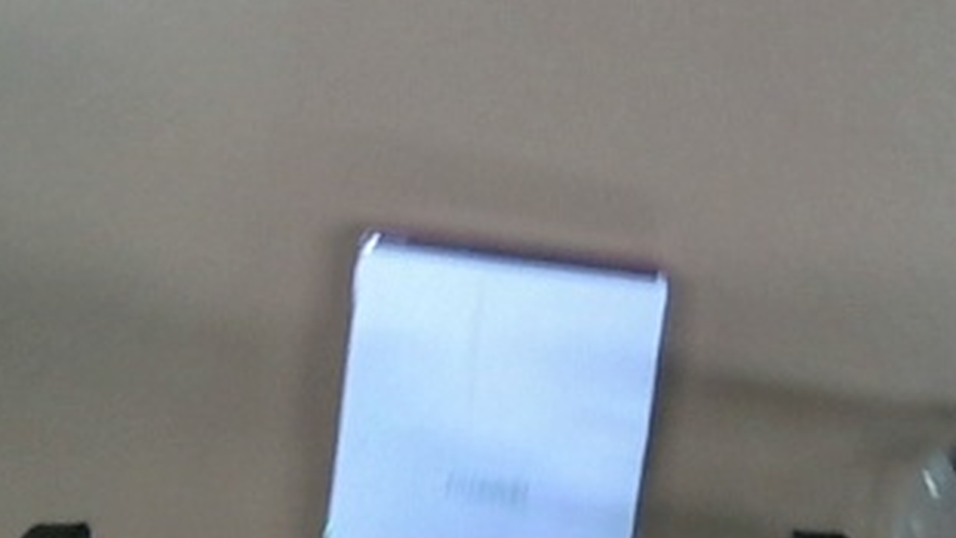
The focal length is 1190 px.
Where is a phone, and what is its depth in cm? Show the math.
Pixel: (496, 422)
Endpoints: (338, 408), (646, 448)
Size in the image = sqrt((646 - 338)^2 + (448 - 408)^2) = 311 px
Real size: about 7.5 cm
Distance from the camera = focal length * real size / size in the image = 1190 * 7.5 / 311 = 28.7 cm
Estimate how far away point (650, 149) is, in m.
0.295
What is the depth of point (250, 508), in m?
0.305
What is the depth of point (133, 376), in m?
0.302
